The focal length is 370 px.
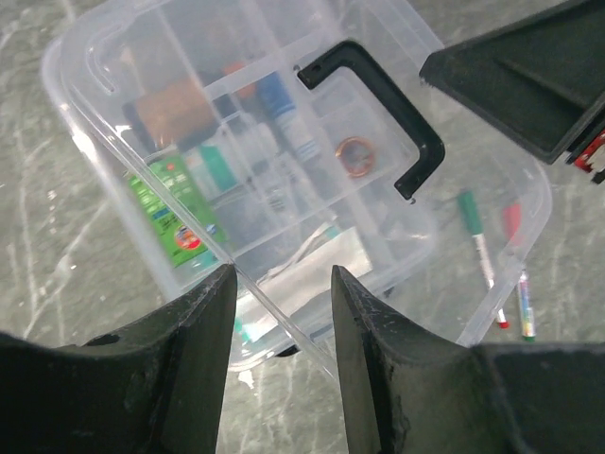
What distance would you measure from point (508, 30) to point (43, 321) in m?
0.384

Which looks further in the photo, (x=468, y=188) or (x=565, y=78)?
(x=468, y=188)

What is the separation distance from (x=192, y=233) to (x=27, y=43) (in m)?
0.251

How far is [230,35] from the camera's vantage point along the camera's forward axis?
328 mm

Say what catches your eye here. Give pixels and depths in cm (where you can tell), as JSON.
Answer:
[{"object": "ring", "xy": [356, 156]}, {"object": "green packet", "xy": [174, 213], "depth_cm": 20.4}, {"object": "lid", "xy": [454, 161], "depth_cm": 36.2}, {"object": "tube", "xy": [284, 113]}, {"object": "copper roll", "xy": [170, 109]}]

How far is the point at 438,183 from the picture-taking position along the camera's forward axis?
1.181 feet

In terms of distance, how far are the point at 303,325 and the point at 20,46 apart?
326 millimetres

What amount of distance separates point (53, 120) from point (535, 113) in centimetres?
34.8

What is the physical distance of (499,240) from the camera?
37.1cm

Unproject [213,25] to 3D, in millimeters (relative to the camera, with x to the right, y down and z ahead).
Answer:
(-78, -181, 325)

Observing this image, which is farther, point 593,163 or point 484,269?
point 484,269

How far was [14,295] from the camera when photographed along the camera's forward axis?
0.309 meters

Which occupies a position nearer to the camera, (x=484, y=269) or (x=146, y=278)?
(x=146, y=278)

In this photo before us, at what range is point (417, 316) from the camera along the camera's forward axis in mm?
361

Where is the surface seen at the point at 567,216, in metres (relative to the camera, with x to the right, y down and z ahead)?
(0.278, -0.014, 0.382)

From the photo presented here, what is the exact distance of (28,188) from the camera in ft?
1.012

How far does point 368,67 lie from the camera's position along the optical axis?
7.84 inches

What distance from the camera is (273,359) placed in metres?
0.342
